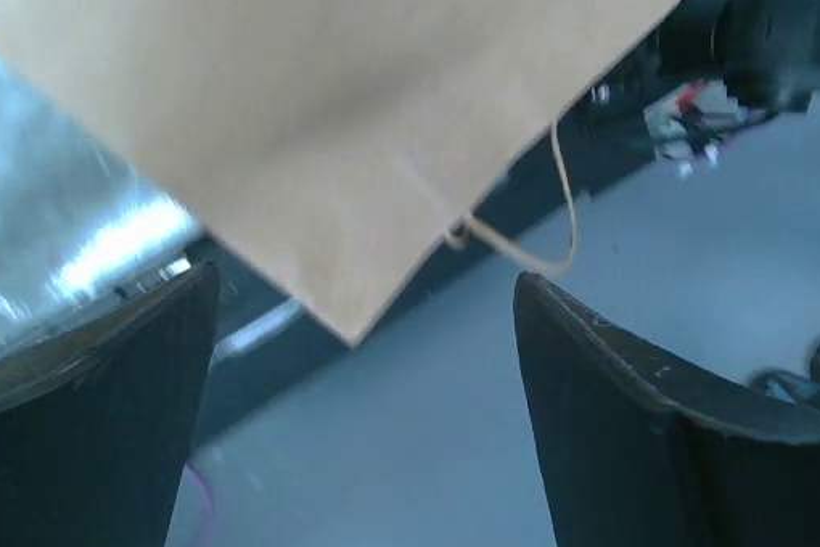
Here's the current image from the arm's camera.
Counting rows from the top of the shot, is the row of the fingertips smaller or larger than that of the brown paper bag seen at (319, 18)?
larger
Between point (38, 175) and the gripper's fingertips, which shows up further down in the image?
the gripper's fingertips
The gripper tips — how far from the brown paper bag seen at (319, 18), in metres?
roughly 0.170 metres
